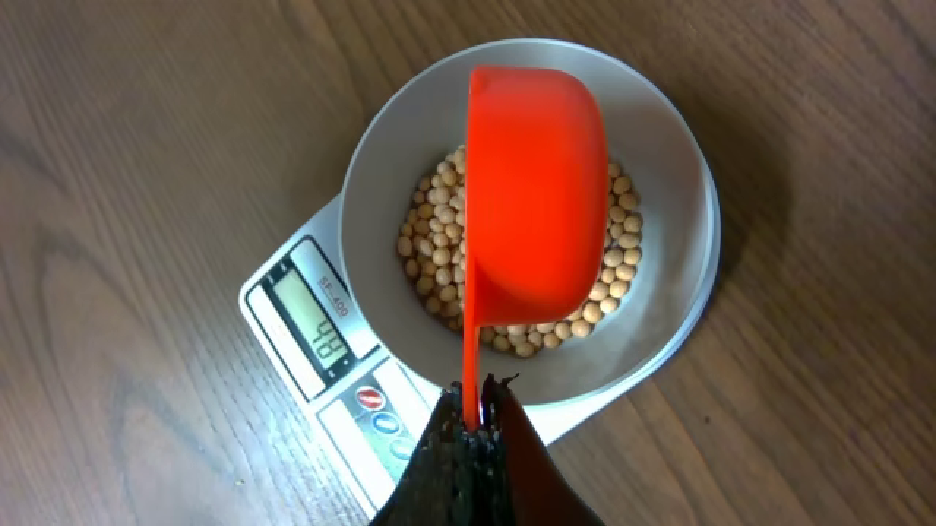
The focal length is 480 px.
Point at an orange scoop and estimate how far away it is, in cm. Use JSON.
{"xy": [537, 145], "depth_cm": 9.5}
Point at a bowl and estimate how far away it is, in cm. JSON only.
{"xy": [414, 132], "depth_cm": 17.1}
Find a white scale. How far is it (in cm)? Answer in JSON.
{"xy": [366, 401], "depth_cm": 22.8}
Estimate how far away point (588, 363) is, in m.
0.159
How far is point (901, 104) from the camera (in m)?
0.199
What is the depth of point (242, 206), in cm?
26.9
